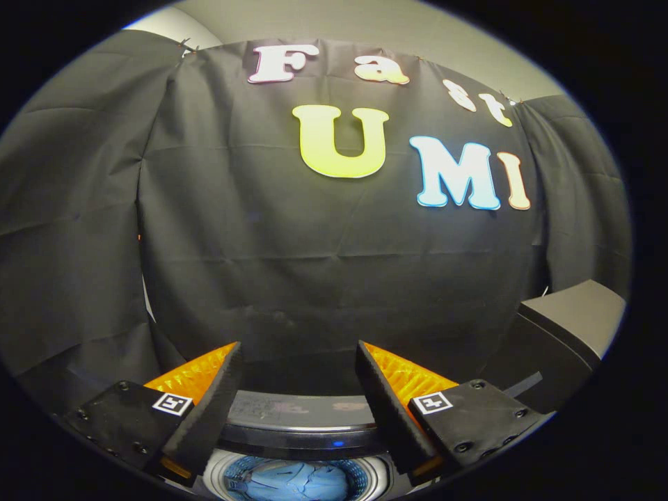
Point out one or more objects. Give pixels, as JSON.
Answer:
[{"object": "light blue garment", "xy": [298, 481]}, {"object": "washing machine", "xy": [298, 435]}]

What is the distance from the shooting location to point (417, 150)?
2.292 feet

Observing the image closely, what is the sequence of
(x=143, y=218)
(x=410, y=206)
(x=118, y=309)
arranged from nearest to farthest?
(x=118, y=309)
(x=143, y=218)
(x=410, y=206)

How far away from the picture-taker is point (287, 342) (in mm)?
655

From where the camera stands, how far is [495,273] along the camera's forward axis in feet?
2.410

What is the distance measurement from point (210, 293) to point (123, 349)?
33.0cm

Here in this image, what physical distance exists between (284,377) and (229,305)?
35.6 centimetres

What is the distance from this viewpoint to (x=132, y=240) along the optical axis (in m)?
0.420

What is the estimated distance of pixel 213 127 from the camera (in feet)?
1.755

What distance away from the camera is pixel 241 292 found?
60.8 centimetres

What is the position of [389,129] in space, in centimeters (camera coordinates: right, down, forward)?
(20.9, -48.6, 68.3)

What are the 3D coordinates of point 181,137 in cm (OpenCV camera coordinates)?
(-44.0, -40.4, 48.8)

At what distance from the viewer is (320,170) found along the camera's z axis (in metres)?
0.667

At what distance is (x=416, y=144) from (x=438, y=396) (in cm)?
83.8

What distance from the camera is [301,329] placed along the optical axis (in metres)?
0.667

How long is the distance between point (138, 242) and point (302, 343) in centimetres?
60.5

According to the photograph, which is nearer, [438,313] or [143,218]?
[143,218]

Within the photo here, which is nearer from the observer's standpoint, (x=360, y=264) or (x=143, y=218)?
(x=143, y=218)
